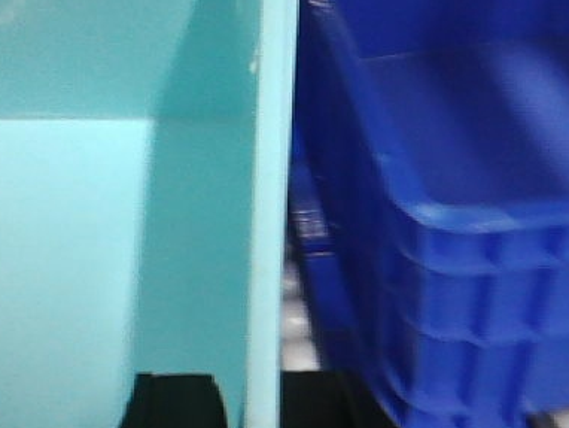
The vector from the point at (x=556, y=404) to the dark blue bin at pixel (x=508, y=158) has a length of 24.3 cm.
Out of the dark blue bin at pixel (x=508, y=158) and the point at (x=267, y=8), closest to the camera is the point at (x=267, y=8).
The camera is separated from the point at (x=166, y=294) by 21.2 cm.
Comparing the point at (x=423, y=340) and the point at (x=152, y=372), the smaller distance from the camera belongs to the point at (x=152, y=372).
